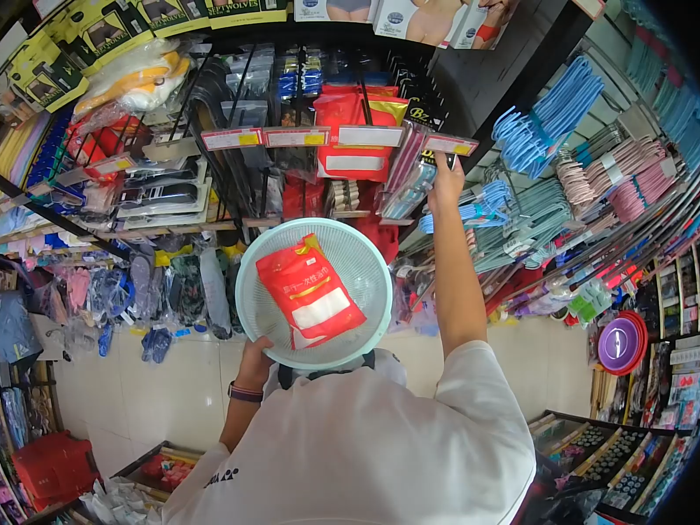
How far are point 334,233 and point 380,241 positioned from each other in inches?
8.59

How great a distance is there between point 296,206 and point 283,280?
0.850ft

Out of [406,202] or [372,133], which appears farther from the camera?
[406,202]

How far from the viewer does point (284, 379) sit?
478 millimetres

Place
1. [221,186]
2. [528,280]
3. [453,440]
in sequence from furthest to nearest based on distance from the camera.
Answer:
[528,280] > [221,186] > [453,440]

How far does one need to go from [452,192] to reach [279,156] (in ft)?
1.32

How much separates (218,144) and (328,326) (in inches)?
16.67

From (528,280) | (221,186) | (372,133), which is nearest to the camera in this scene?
(372,133)

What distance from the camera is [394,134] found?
1.229 ft

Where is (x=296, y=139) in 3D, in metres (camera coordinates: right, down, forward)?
(-0.079, -0.188, 0.374)

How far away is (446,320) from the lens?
41.7 centimetres

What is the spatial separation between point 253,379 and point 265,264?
0.27 meters

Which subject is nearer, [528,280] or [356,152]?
[356,152]

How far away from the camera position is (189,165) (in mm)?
578

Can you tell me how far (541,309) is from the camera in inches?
45.42

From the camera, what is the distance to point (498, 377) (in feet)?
0.92

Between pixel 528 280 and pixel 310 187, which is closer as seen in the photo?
pixel 310 187

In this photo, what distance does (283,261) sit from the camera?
61.0 centimetres

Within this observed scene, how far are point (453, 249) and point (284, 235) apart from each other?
0.36 m

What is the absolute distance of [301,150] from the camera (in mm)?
564

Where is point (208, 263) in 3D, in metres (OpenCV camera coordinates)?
(-0.599, 0.001, 1.026)

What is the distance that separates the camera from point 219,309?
104.1 cm

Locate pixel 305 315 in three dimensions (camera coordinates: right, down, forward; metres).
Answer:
(-0.095, 0.115, 0.569)
